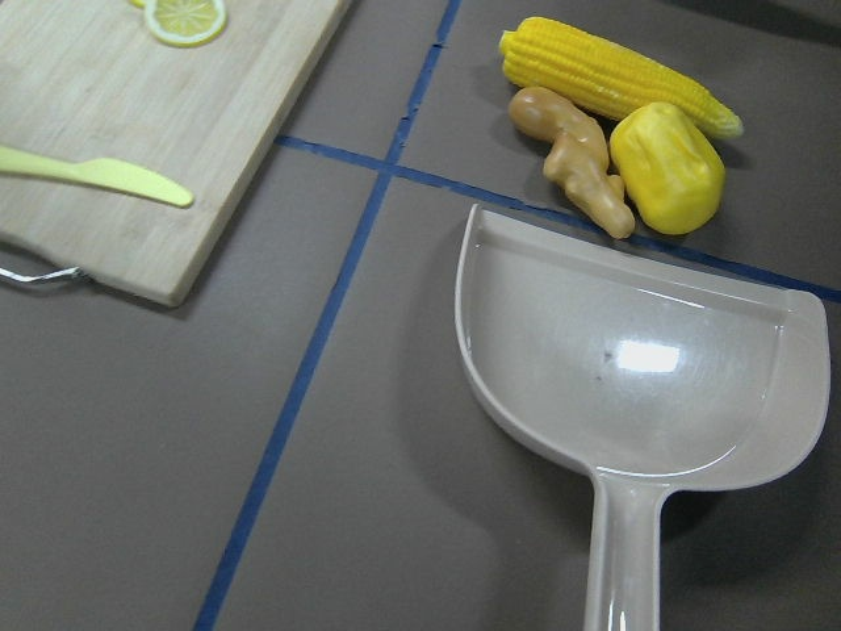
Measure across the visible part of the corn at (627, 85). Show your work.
True span ≈ 18.7 cm
Edge pixels: (500, 40), (742, 126)
Span in the image = √((742 − 500)² + (126 − 40)²) = 257 px
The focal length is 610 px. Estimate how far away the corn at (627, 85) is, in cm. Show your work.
Depth = focal length × true span ÷ span in the image = 610 × 18.7 ÷ 257 = 44.4 cm
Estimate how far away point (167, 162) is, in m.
0.416
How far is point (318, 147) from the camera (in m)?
0.445
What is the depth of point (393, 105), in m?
0.464
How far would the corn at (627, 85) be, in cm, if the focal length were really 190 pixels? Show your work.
Depth = focal length × true span ÷ span in the image = 190 × 18.7 ÷ 257 = 13.8 cm
